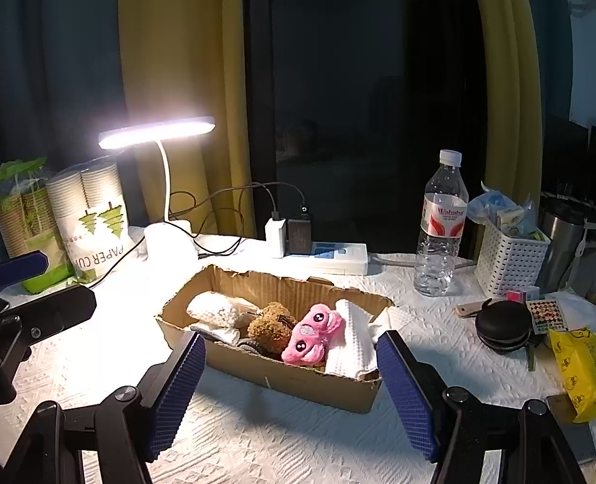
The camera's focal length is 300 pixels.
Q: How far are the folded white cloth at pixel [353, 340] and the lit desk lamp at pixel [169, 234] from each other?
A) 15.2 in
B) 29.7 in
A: A
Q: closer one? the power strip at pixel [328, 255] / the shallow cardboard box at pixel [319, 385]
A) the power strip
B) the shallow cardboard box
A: B
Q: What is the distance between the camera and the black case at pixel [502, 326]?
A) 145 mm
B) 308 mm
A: B
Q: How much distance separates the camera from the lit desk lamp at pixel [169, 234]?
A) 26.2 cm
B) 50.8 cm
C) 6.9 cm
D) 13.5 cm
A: B
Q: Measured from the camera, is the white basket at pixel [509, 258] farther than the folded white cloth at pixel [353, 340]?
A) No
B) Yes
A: B
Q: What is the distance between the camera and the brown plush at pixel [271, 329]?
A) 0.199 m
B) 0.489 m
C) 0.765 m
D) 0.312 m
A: D
